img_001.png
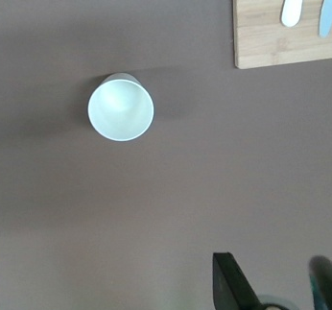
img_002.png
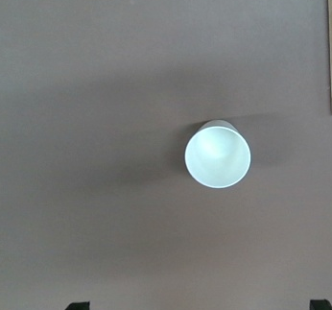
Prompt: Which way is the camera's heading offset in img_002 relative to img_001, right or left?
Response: left

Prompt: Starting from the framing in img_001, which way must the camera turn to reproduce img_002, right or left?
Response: left

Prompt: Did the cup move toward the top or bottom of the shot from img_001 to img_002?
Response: bottom

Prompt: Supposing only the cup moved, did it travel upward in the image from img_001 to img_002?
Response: no

